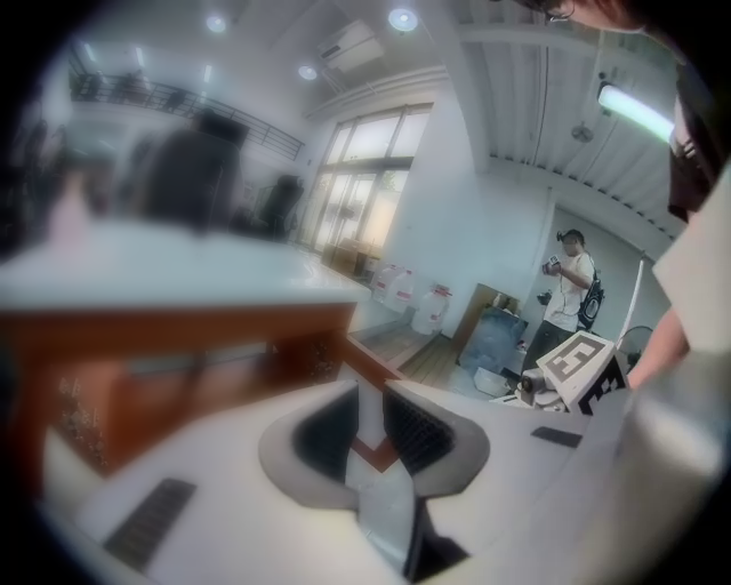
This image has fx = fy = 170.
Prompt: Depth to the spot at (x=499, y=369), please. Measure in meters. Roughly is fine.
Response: 1.6

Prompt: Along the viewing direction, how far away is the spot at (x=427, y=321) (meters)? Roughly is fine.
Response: 1.9

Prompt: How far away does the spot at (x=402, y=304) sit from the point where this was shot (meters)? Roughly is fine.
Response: 2.1

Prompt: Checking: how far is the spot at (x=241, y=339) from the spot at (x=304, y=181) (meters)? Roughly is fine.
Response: 6.0

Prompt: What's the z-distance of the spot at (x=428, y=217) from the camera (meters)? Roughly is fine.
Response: 2.6

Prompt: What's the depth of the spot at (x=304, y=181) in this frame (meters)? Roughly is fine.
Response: 4.6

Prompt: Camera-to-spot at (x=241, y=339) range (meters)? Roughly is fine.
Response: 0.2

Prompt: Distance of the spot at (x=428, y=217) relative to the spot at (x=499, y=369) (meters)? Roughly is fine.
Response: 2.4

